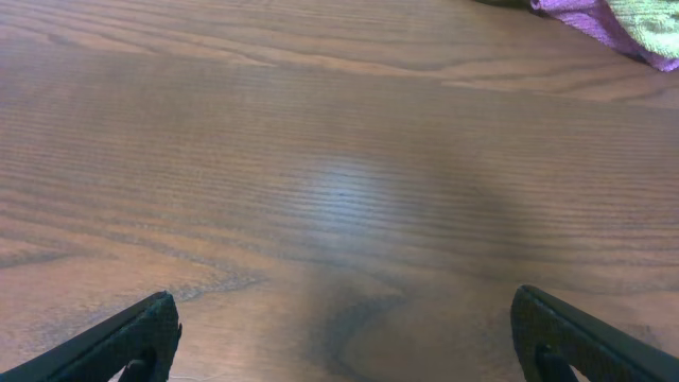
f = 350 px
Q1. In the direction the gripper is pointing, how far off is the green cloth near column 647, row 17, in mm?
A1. 244 millimeters

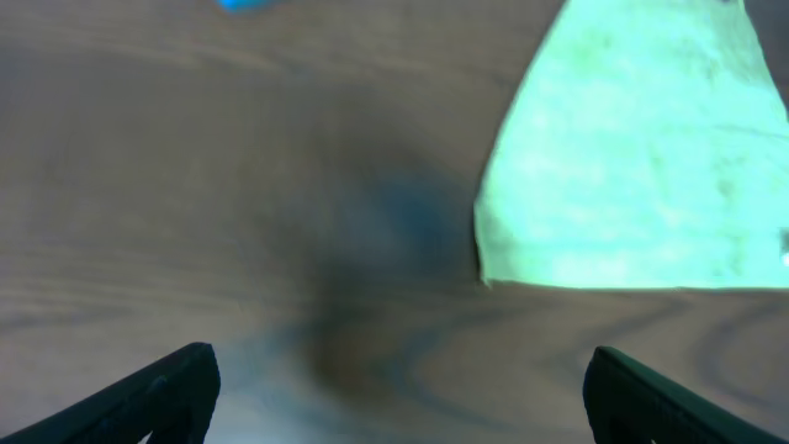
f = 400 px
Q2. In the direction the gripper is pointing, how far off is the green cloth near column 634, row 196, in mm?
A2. 211 millimeters

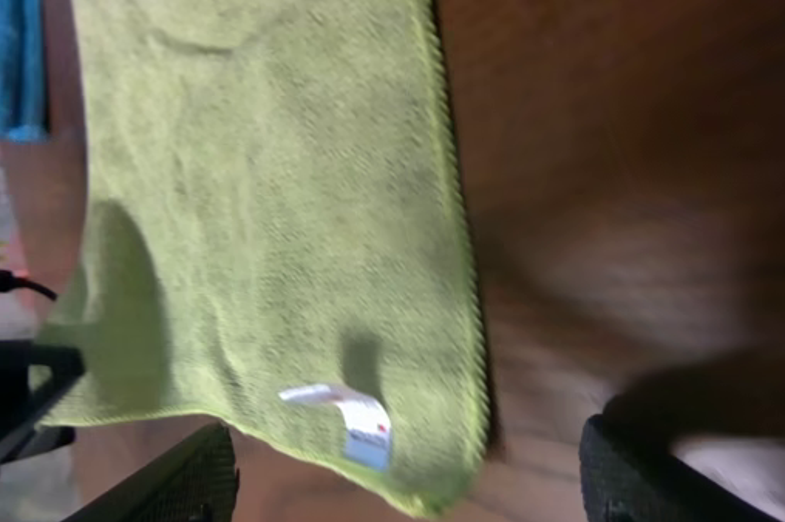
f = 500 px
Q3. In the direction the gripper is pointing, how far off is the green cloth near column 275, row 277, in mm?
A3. 81 millimeters

